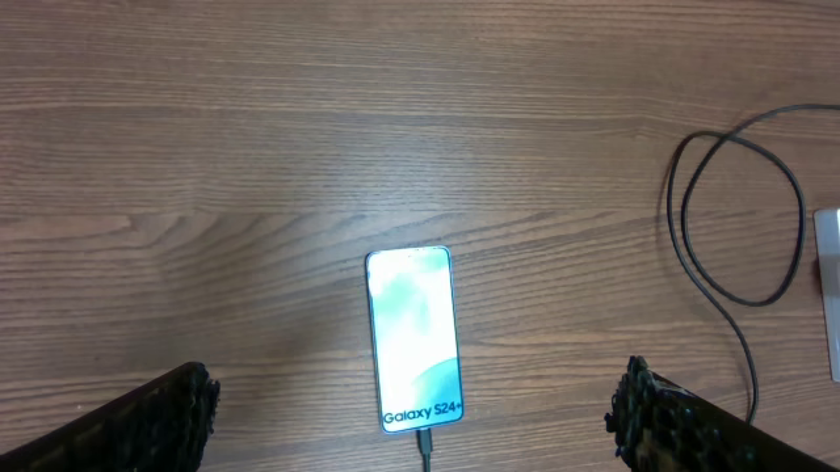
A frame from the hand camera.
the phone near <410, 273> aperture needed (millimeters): 75
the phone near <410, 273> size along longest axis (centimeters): 15.6
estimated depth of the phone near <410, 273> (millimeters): 378
